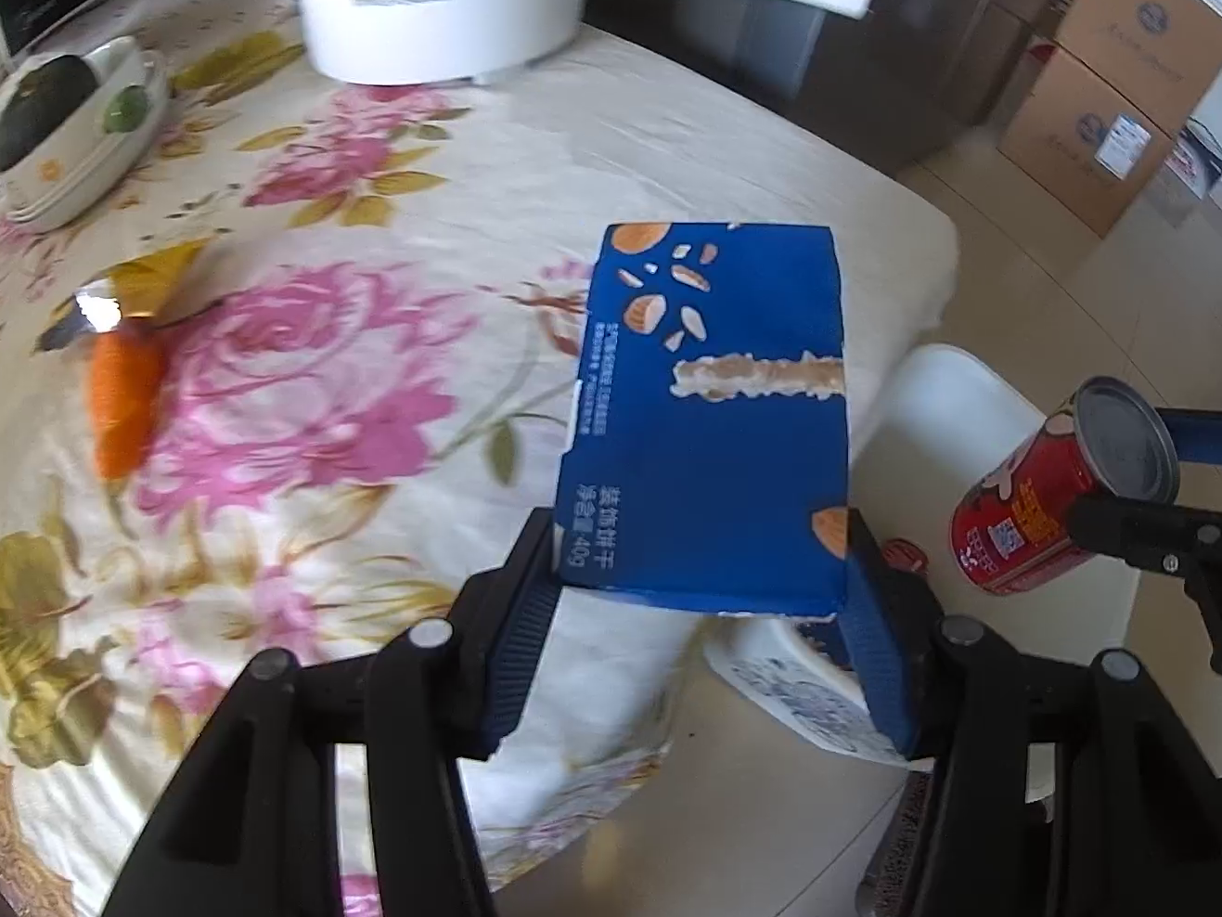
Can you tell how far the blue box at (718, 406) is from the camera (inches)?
about 4.5in
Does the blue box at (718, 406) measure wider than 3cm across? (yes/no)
yes
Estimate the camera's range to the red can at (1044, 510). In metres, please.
about 0.151m
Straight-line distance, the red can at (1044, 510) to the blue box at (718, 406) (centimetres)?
about 11.7cm
